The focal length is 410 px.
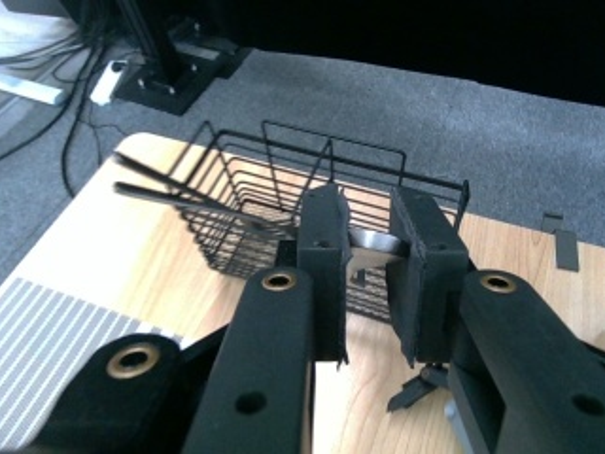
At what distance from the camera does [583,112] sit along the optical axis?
52.69 inches

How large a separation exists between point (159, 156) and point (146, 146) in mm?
26

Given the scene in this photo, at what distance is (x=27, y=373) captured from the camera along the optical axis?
1.244ft

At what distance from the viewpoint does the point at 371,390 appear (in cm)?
34.0

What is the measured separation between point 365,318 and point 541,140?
1237 mm

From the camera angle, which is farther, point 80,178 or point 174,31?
point 174,31

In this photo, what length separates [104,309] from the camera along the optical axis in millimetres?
404

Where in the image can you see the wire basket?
(250,207)

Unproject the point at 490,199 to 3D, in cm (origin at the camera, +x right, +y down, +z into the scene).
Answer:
(57.0, -8.3, 119.7)

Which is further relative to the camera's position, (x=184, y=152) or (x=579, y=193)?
(x=579, y=193)

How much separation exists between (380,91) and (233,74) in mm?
562

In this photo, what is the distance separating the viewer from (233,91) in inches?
60.18

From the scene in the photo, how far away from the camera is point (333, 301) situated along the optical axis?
85 mm

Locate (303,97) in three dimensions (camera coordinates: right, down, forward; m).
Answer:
(0.007, -0.468, 1.490)

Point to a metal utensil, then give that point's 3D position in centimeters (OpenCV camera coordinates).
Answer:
(369, 244), at (1.6, 0.4, 9.6)

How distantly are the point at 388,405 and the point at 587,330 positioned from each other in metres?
0.192

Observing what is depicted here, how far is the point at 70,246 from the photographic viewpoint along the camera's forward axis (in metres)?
0.447

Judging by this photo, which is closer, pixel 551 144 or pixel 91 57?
pixel 551 144

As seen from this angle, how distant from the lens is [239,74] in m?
1.579
